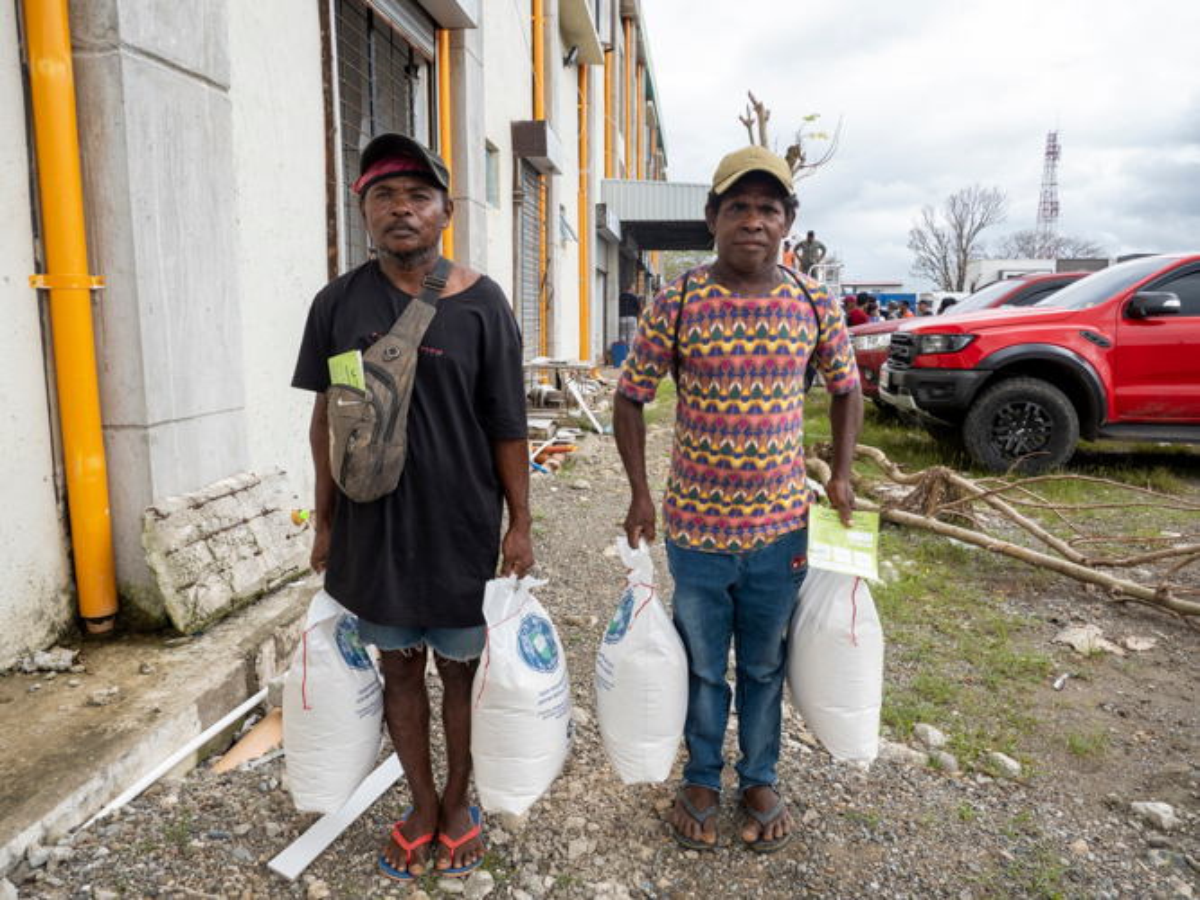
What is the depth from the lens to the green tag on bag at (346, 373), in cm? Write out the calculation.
Edges: (358, 349), (358, 390)
Actual size parallel to the image plane ~ 9.4 cm
Apparent size = 390 - 349 = 41 px
Focal length ~ 790 px
Distance from the camera = focal length * actual size / apparent size = 790 * 9.4 / 41 = 181.1 cm
